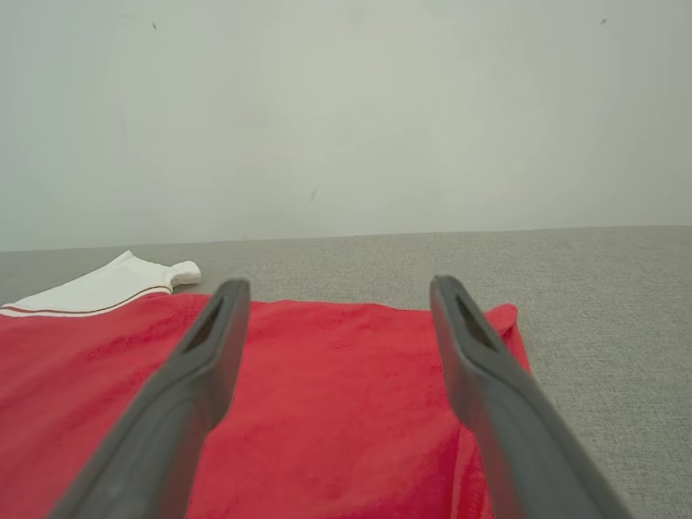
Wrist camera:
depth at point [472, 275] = 39.0 cm
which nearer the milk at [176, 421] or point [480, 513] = not visible
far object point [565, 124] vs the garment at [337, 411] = point [565, 124]
